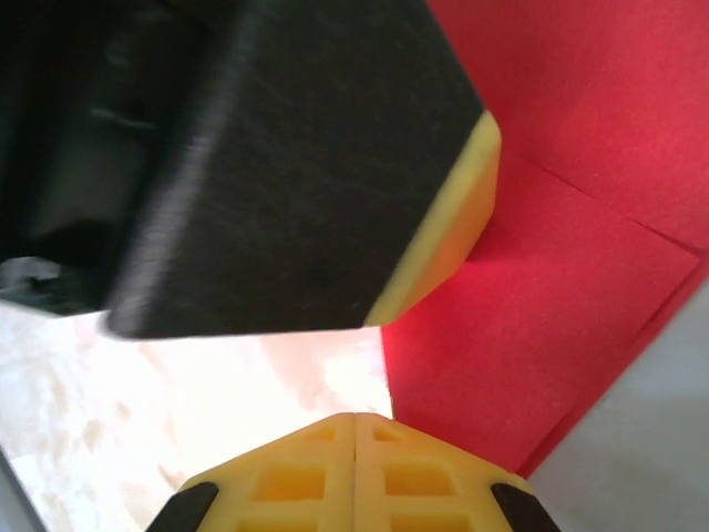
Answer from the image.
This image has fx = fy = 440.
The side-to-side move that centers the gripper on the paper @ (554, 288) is 4.0cm to the right.
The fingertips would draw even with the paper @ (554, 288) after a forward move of 0.8cm.
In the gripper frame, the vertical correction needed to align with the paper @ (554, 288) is 3.1cm up.
